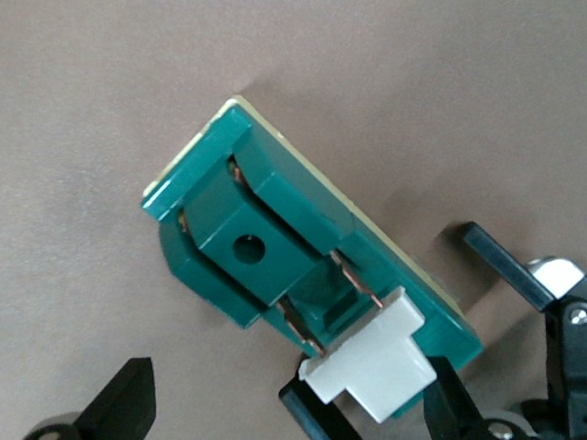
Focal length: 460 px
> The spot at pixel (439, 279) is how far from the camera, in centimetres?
Depth: 17.9 centimetres.
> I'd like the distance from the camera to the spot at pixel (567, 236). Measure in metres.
Maybe 0.174 metres.
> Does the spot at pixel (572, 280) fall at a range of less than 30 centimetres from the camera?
Yep.
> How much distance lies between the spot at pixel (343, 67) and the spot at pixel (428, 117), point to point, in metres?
approx 0.035 metres
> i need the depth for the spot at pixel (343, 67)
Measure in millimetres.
It's about 151 millimetres away.
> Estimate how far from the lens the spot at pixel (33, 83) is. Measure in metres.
Around 0.152 metres.
